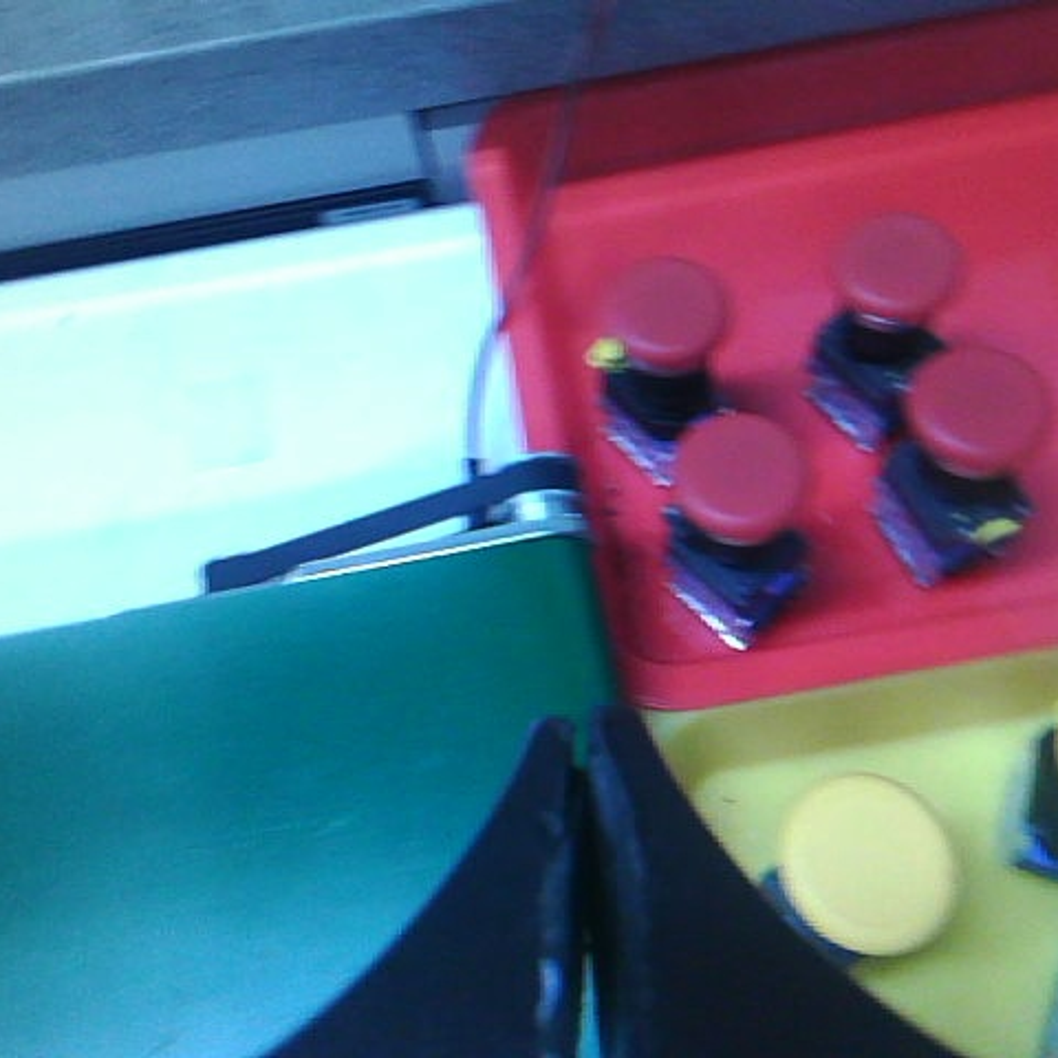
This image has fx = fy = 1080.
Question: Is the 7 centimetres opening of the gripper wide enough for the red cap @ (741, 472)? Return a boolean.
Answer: true

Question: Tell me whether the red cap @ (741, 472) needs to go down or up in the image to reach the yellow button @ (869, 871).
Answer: down

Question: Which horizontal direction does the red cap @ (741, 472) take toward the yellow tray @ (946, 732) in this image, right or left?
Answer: right

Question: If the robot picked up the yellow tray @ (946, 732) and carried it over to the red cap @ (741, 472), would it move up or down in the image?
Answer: up

